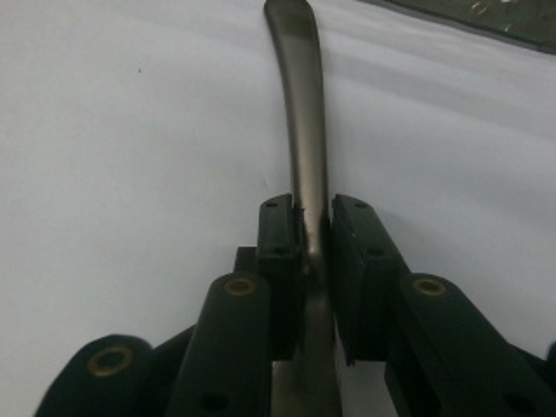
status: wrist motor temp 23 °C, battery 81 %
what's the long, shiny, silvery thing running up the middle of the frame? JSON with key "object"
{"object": "metal utensil"}
Could you check which is nearer to the camera, the spot at (409, 311) or the metal utensil handle at (303, 146)?
the spot at (409, 311)
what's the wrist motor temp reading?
23 °C
How far from the camera would you say the spot at (25, 89) is?
around 144 millimetres
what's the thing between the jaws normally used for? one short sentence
It looks like a piece of metal cutlery, normally used for eating or serving food.
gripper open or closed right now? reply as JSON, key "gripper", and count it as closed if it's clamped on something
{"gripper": "closed"}
Straight-line distance, the spot at (423, 39) to the metal utensil handle at (303, 146)?
around 74 millimetres
